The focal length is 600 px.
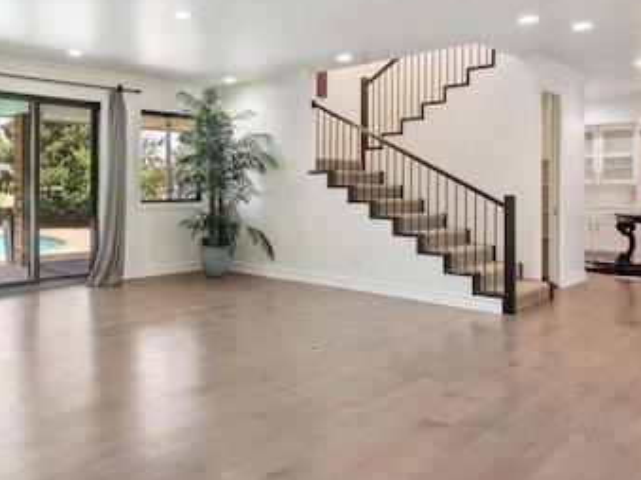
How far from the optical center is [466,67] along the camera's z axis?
7.78 meters

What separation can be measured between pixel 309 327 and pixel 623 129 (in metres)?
9.52

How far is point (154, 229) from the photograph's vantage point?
7.85 meters

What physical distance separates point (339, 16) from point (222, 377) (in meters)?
3.10

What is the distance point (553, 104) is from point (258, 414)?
6.08m

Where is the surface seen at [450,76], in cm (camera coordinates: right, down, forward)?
(164, -214, 802)

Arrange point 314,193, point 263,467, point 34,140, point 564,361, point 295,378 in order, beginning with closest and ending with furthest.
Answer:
point 263,467 → point 295,378 → point 564,361 → point 34,140 → point 314,193

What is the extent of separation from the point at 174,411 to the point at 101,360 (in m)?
1.09

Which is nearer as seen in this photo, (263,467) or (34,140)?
(263,467)

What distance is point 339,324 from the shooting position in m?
5.52

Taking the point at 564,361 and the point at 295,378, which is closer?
the point at 295,378

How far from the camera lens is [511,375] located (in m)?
4.31

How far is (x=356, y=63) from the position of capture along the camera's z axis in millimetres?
7075

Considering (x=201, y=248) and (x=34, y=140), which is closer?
(x=34, y=140)

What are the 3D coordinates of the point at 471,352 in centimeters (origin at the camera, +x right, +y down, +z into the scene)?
(107, 81, 482)

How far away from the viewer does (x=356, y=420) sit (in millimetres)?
3353

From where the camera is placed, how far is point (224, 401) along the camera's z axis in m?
3.48

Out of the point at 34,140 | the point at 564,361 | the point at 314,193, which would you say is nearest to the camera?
the point at 564,361

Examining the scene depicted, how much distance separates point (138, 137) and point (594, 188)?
9185 millimetres

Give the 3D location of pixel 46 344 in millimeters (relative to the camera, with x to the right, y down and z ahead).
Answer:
(-2101, 814, 4358)

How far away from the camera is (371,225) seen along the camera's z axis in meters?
7.19

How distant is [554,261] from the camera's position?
7.86 metres

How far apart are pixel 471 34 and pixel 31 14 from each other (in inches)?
158
